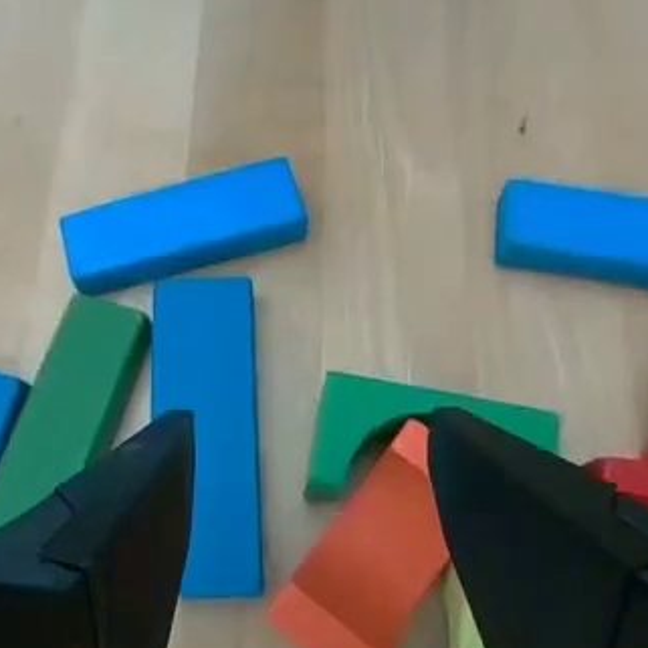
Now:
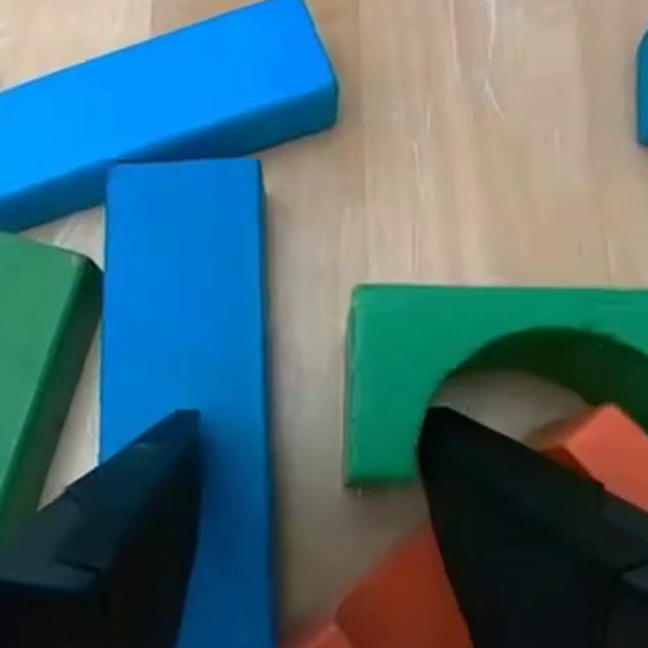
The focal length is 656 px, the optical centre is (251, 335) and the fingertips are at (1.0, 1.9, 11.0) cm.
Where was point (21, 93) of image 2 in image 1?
[104, 210]
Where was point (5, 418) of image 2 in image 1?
[89, 413]
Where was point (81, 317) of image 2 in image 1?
[139, 350]
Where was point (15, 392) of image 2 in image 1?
[96, 398]
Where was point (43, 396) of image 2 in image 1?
[114, 399]
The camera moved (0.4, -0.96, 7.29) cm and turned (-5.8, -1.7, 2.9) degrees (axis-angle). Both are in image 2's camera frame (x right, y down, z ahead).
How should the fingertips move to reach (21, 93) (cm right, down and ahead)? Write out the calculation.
In image 1: (104, 210)
Lens distortion: small
With the camera's turn undone = (104, 210) rotated by (5.8, 1.7, -2.9) degrees = (113, 148)
Disparity in x = 113 - 21 = 92 px
Pixels from centre = 113 - 251 = -138 px
Depth = (focal length · move right - pixels from centre · move ahead) / disparity = (656 · 0.4 - (-138) · 7.29) / 92 = (262.4 - (-1006.02)) / 92 = 1268.42 / 92 = 13.8 cm
Right of the camera = (x - centre x) · depth / focal length = (21 - 251) · 13.8 / 656 = -4.8 cm
Down from the camera = (y - centre y) · depth / focal length = (93 - 335) · 13.8 / 656 = -5.1 cm
From the fingertips = (right, down, depth) - fingertips = (-4.8, -5.1, 13.8) - (1.0, 1.9, 11.0) = (-5.8, -7.0, 2.8) cm
Between the fingers? no
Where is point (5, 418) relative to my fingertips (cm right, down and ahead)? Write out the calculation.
In image 1: (89, 413)
Lens distortion: small
With the camera's turn undone = (89, 413) rotated by (5.8, 1.7, -2.9) degrees = (113, 353)
Disparity in x = 113 - 5 = 108 px
Pixels from centre = 113 - 251 = -138 px
Depth = (focal length · move right - pixels from centre · move ahead) / disparity = (656 · 0.4 - (-138) · 7.29) / 108 = (262.4 - (-1006.02)) / 108 = 1268.42 / 108 = 11.7 cm
Right of the camera = (x - centre x) · depth / focal length = (5 - 251) · 11.7 / 656 = -4.4 cm
Down from the camera = (y - centre y) · depth / focal length = (418 - 335) · 11.7 / 656 = 1.5 cm
From the fingertips = (right, down, depth) - fingertips = (-4.4, 1.5, 11.7) - (1.0, 1.9, 11.0) = (-5.4, -0.4, 0.7) cm
Between the fingers? no
